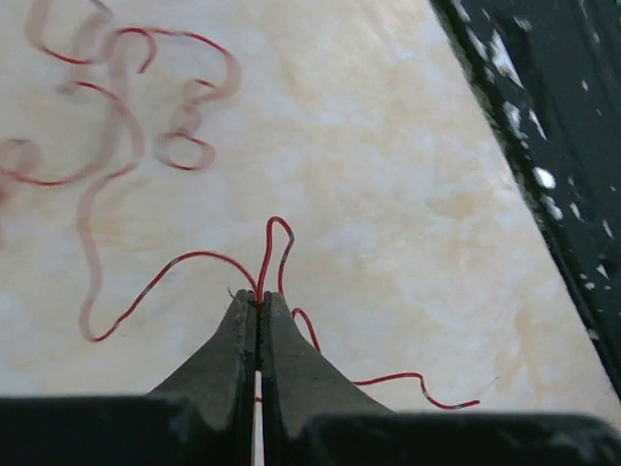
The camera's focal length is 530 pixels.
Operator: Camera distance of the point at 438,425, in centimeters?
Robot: 3.5 cm
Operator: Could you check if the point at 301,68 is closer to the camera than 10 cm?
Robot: No
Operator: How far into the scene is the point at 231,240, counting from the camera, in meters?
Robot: 0.252 m
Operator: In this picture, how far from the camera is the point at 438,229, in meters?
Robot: 0.260 m
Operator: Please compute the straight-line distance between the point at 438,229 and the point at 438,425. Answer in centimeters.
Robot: 23.1 cm
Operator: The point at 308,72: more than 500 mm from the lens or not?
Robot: No
